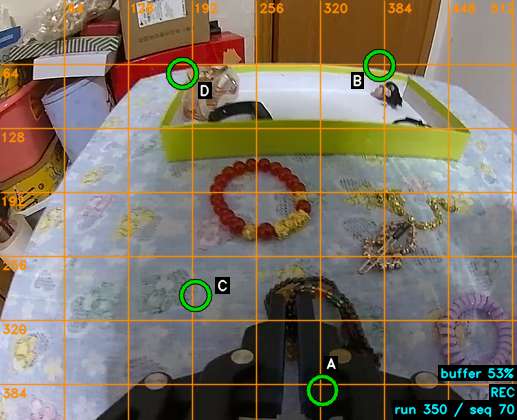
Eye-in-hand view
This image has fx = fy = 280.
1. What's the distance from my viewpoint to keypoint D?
Approximately 40.8 centimeters.
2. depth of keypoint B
Approximately 107.2 centimeters.
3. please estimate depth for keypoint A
Approximately 6.2 centimeters.
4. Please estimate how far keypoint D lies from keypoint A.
Approximately 46.5 centimeters.
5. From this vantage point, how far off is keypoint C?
Approximately 14.0 centimeters.
